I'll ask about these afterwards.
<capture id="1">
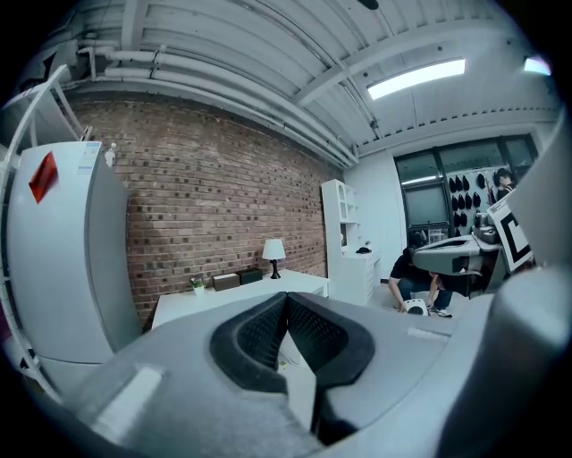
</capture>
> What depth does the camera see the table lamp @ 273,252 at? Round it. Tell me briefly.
1.19 m or so.
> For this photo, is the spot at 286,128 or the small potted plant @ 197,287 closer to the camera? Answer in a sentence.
The small potted plant @ 197,287 is closest.
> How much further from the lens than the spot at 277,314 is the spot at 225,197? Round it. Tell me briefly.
Just about 1.06 m.
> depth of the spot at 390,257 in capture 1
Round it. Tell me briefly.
Roughly 2.43 m from the viewpoint.
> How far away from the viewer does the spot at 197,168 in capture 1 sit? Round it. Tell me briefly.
Somewhere near 0.98 m.
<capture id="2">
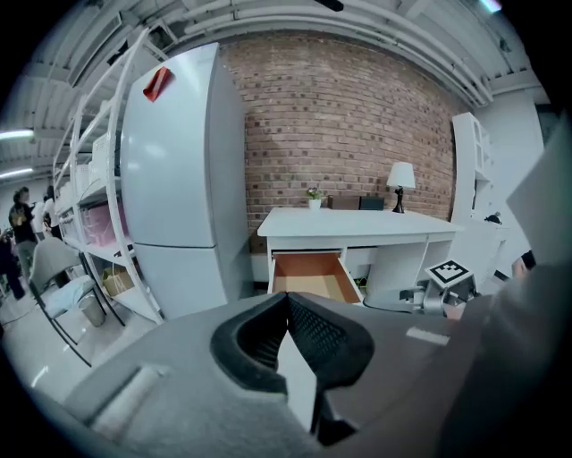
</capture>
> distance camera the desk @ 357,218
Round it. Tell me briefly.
0.69 m, roughly.
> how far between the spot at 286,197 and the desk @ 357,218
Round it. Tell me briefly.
approx 0.54 m
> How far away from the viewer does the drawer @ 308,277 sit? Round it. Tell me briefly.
Roughly 0.61 m.
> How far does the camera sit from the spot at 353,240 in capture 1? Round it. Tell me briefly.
Approximately 2.48 m.
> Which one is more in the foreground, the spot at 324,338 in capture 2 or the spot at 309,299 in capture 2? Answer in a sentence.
That's the spot at 324,338 in capture 2.
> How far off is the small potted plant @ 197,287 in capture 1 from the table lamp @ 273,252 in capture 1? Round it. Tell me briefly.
Close to 0.67 m.
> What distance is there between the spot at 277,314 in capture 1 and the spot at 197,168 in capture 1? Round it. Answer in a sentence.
It comes to 1.32 m.
